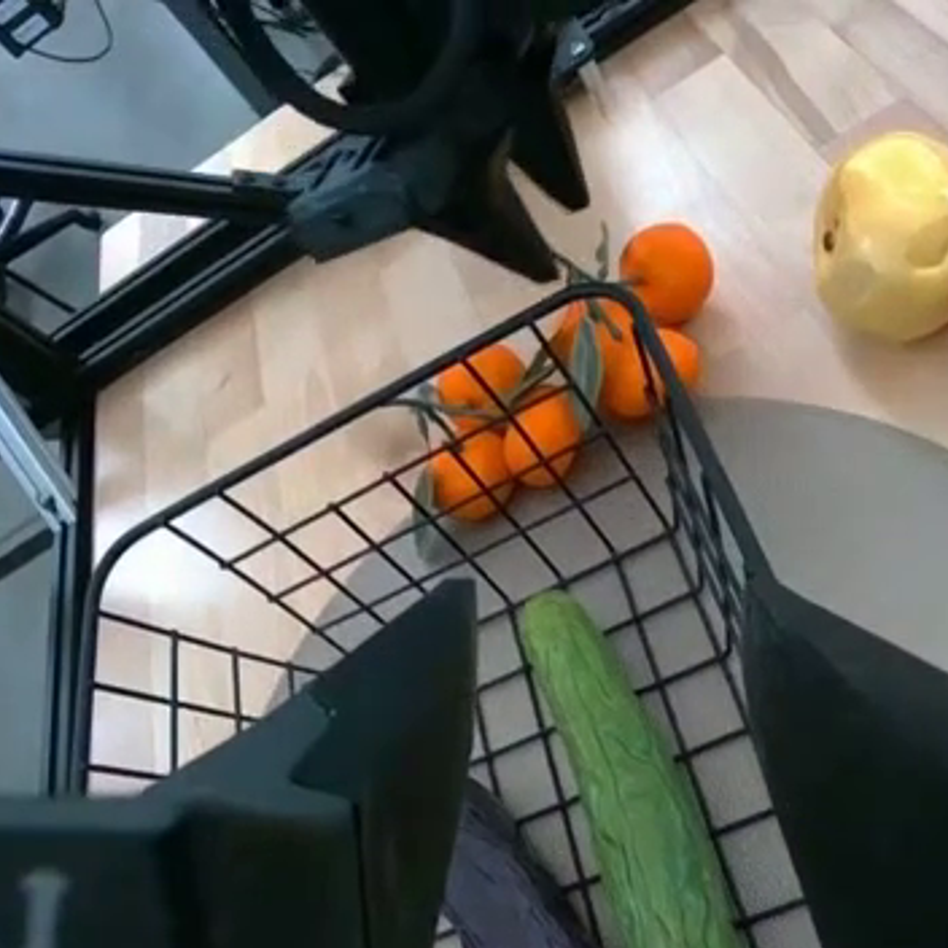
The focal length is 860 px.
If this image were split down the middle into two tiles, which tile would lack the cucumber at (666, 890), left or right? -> Left
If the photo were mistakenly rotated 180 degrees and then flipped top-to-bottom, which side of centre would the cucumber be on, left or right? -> Left
